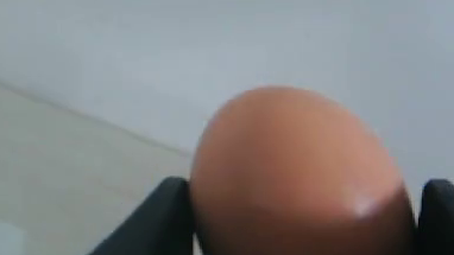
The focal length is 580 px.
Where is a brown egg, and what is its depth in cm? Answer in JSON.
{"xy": [306, 225], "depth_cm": 9.4}
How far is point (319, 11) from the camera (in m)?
0.36
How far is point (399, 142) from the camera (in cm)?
38.3
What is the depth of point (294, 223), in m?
0.10
